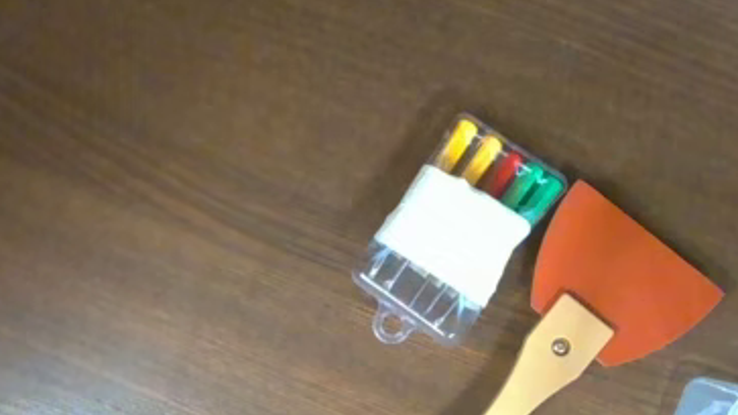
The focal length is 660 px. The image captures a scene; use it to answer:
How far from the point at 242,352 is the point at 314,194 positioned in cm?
10.1

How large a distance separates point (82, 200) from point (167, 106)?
7.7cm

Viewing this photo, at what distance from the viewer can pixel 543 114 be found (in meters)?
0.374

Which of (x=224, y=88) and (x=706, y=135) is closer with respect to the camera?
(x=706, y=135)

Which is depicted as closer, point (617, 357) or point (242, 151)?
point (617, 357)

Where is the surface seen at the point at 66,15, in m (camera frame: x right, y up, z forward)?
(-0.187, 0.118, 0.430)

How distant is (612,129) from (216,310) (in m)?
0.251

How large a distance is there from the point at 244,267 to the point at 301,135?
84 mm

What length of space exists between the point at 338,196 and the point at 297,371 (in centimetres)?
10.4

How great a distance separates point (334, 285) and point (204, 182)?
10.0 cm

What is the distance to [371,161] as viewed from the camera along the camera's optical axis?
387mm

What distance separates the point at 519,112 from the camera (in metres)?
0.376

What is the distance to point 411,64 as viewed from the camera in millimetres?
390

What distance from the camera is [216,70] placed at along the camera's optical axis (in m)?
0.409

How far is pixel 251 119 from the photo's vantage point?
1.319ft

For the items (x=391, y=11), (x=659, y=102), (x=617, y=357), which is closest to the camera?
(x=617, y=357)

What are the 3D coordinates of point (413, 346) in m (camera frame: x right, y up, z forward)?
(0.026, -0.079, 0.371)

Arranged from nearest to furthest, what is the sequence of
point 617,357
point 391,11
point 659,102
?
point 617,357 < point 659,102 < point 391,11

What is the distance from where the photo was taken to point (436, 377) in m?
0.367

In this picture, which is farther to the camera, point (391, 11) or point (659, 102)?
point (391, 11)

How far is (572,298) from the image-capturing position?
1.134 feet

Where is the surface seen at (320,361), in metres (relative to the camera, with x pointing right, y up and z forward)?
(-0.028, -0.089, 0.379)

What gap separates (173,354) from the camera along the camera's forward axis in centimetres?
39.4
